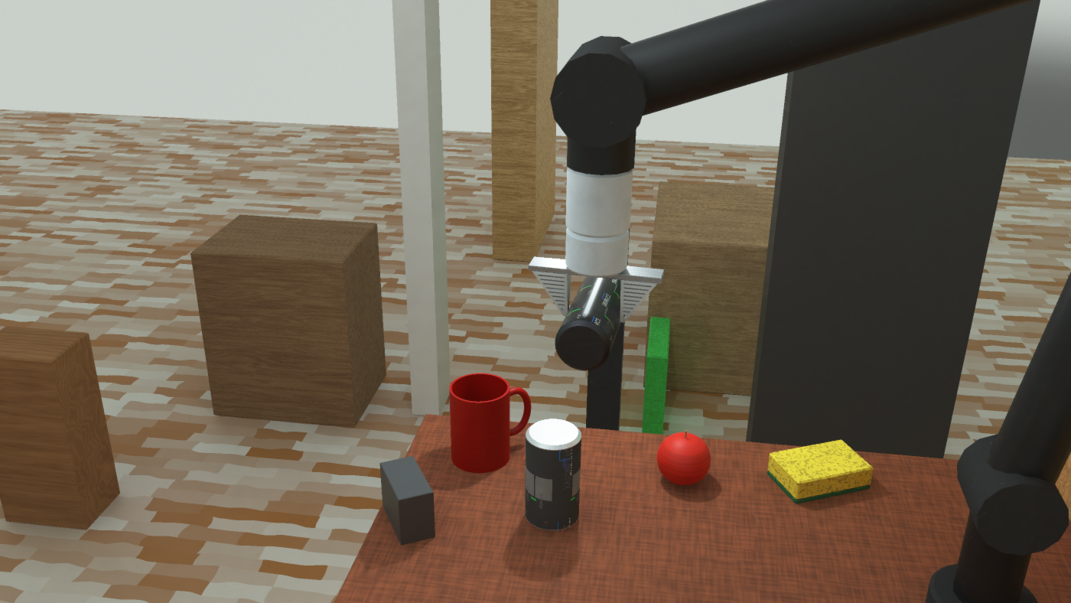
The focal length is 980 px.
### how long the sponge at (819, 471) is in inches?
4.8 inches.

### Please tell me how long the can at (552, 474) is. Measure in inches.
5.2 inches.

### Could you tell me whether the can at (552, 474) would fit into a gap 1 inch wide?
No.

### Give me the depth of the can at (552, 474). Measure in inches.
45.2 inches.

